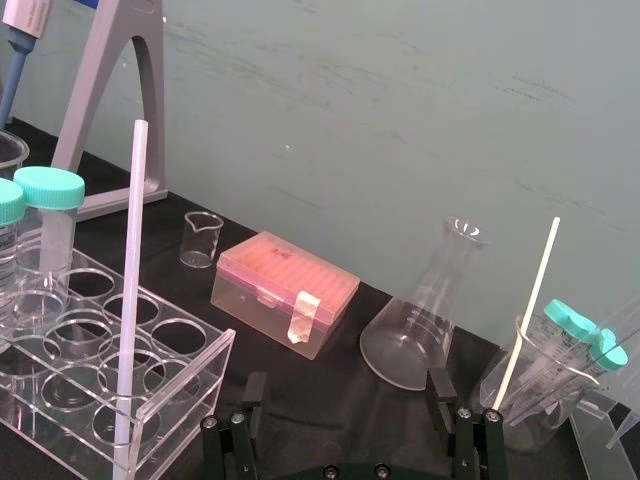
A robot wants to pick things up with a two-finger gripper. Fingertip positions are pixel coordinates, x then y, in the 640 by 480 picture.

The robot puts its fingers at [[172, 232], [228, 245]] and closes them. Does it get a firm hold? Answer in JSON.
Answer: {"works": true}

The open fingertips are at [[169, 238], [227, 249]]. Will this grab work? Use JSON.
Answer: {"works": true}

